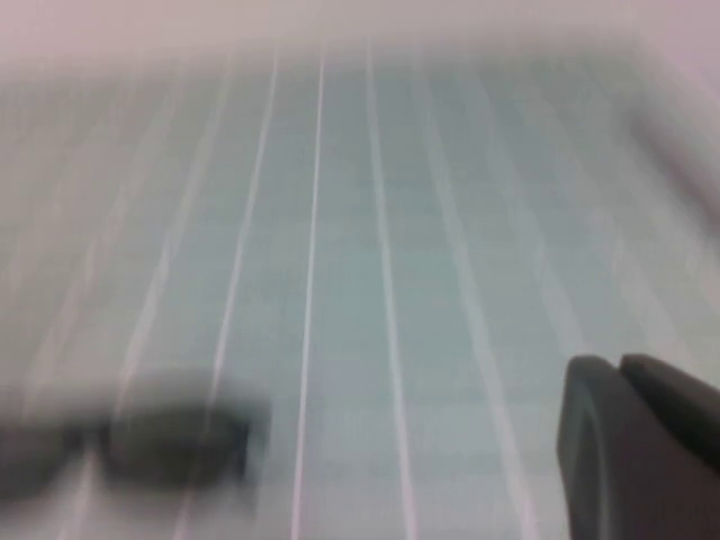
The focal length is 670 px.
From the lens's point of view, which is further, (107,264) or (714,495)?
(107,264)

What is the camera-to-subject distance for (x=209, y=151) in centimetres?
53.5

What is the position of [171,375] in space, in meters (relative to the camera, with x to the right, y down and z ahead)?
(-0.091, 0.050, 0.345)

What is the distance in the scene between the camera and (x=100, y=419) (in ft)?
1.06

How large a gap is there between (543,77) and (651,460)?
596 millimetres

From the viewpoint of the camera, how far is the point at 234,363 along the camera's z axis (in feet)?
1.15

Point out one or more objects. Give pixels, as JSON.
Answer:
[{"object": "glasses", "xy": [125, 449]}]

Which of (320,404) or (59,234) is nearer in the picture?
(320,404)

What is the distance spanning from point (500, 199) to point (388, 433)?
0.22 meters

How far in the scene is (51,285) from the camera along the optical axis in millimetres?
408

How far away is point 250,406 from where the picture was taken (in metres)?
0.33

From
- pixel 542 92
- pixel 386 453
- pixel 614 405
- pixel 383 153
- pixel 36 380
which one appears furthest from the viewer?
pixel 542 92

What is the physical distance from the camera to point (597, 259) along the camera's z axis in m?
0.41

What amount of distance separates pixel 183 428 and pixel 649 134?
16.46 inches

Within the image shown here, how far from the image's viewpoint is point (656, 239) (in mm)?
422

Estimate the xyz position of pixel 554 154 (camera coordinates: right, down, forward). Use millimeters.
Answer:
(153, -92, 510)

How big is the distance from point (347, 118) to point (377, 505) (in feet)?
1.22

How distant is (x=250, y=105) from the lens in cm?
59.9
